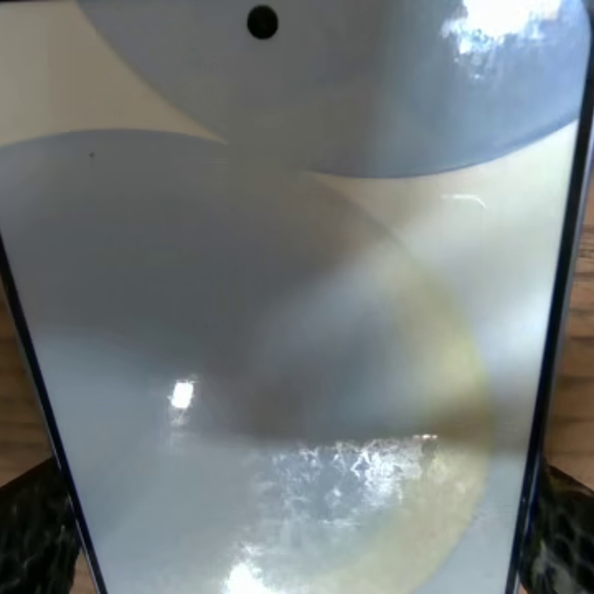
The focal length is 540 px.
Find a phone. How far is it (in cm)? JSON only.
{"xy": [279, 174], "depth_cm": 6.3}
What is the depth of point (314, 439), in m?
0.078
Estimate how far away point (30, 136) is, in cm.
6.2
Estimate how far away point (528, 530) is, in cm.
8.6
